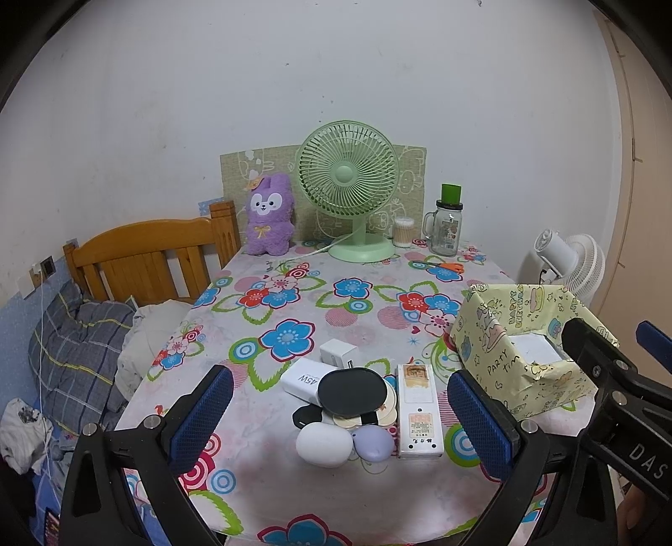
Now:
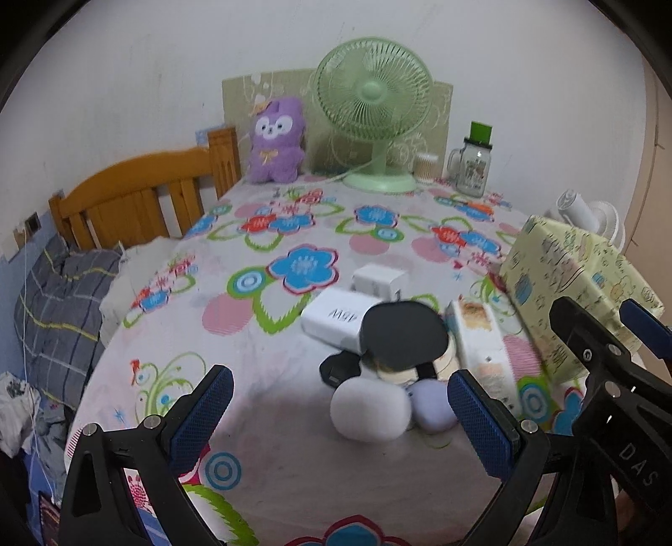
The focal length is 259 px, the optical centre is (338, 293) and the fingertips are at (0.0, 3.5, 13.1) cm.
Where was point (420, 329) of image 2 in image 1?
[363, 389]
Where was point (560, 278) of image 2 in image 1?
[488, 341]
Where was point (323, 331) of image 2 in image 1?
[296, 390]
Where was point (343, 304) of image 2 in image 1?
[309, 371]
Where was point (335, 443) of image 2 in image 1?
[301, 467]
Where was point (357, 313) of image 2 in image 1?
[317, 378]
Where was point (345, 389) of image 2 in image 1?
[307, 430]
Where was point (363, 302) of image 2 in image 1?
[325, 369]
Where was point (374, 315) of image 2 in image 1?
[328, 379]
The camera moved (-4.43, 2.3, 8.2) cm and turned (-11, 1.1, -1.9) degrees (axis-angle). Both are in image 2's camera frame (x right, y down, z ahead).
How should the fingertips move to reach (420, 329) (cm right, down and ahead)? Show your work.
Same point in image 1: (363, 389)
Lens distortion: small
Without the rotation = (363, 389) rotated by (11, -1.1, 1.9) degrees = (355, 336)
Disparity in x = 355 - 420 = -65 px
Pixels from centre = 355 - 338 = 17 px
Depth = (focal length * move right - pixels from centre * move ahead) / disparity = (259 * (-4.43) - 17 * 8.2) / (-65) = (-1147.37 - 139.4) / (-65) = -1286.77 / (-65) = 19.8 cm
Right of the camera: about 6.5 cm
Down from the camera: about 2.9 cm
From the fingertips = (right, down, depth) - fingertips = (6.5, 2.9, 19.8) - (0.0, 3.5, 13.1) = (6.5, -0.6, 6.7) cm
If I closed now, would that point be between the fingertips? no
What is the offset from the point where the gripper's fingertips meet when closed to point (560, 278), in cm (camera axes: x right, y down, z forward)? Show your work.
Same point in image 1: (488, 341)
Lens distortion: too large to triangulate
Estimated depth: about 17.0 cm
Right of the camera: about 20.1 cm
Down from the camera: about -1.4 cm
From the fingertips = (right, down, depth) - fingertips = (20.1, -1.4, 17.0) - (0.0, 3.5, 13.1) = (20.1, -4.9, 3.9) cm
If I closed now, would that point be between the fingertips? no
